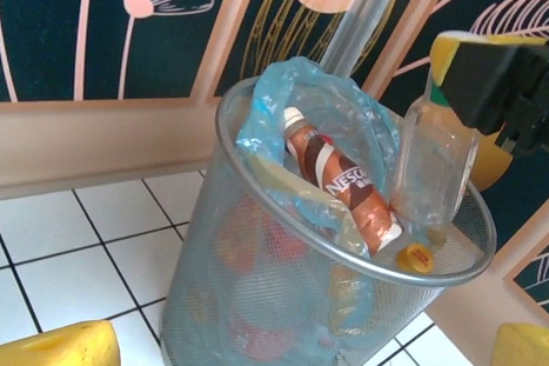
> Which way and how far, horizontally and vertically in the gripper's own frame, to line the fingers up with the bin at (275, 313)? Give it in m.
Left 0.021 m, then down 0.184 m.
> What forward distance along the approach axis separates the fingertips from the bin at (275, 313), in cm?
20.7 cm.
